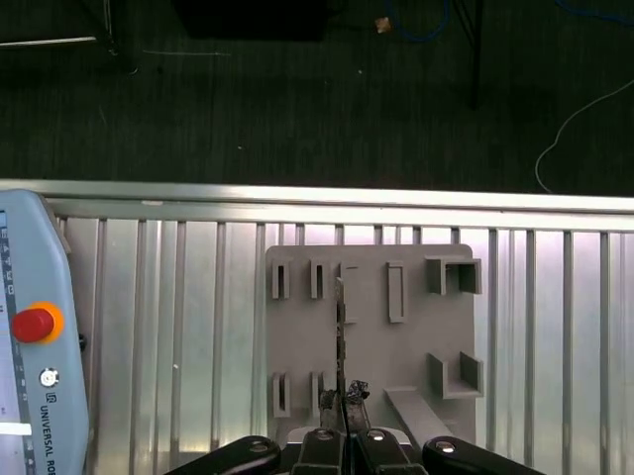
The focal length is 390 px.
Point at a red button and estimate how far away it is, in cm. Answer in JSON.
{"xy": [32, 326], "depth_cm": 32.7}
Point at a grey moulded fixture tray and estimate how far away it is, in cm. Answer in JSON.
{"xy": [408, 304], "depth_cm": 38.9}
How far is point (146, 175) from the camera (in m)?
1.188
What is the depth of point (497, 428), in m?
0.395
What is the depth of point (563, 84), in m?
1.252
